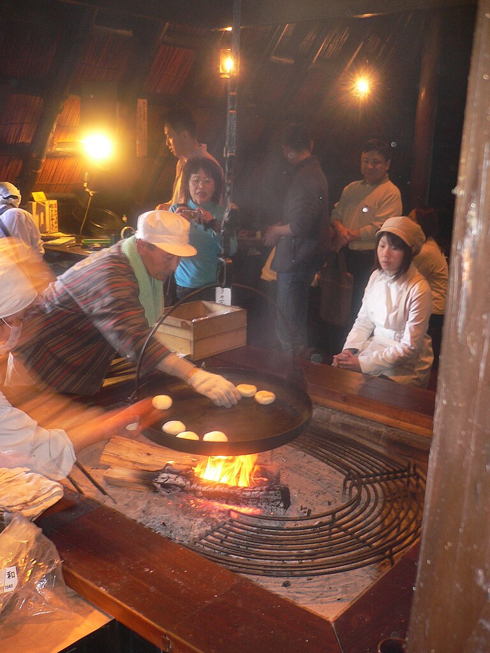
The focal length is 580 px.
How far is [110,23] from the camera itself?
6090mm

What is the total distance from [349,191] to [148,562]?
4072 millimetres

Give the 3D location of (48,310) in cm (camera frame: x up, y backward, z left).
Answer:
(8, -284, 97)

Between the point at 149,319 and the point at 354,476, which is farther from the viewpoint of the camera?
the point at 149,319

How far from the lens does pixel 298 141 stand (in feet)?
14.9

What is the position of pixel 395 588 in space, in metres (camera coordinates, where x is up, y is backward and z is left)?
(-0.70, -1.55, -0.40)

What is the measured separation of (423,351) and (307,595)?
225 cm

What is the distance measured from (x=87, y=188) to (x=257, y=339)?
3.23 meters

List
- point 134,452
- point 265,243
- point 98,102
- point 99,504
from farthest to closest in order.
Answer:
point 98,102 → point 265,243 → point 134,452 → point 99,504

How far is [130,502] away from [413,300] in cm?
217

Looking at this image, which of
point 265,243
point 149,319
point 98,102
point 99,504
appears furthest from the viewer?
point 98,102

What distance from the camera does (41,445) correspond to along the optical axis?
1938 millimetres

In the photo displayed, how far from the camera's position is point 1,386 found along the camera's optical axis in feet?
9.01

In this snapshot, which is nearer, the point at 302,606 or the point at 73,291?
the point at 302,606

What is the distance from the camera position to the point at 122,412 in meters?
2.16

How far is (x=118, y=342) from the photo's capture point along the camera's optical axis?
8.15 feet

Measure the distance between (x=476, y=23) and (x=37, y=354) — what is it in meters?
2.56

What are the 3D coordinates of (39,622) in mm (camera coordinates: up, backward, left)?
(-795, -1551, 553)

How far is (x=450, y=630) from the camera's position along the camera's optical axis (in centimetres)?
78

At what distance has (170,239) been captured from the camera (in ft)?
9.44

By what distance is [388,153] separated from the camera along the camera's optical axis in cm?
471

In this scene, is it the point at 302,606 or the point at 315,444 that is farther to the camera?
the point at 315,444

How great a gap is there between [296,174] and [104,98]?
10.8 feet
